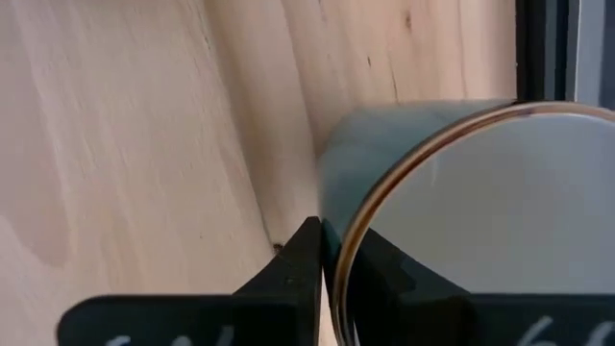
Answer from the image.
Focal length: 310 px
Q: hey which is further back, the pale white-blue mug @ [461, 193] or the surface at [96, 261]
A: surface at [96, 261]
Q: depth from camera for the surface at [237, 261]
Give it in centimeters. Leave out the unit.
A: 16.6
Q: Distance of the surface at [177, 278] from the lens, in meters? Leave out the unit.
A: 0.163
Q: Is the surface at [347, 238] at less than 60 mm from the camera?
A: no
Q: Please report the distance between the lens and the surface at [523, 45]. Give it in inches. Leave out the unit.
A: 6.8
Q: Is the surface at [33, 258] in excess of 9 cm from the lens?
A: yes
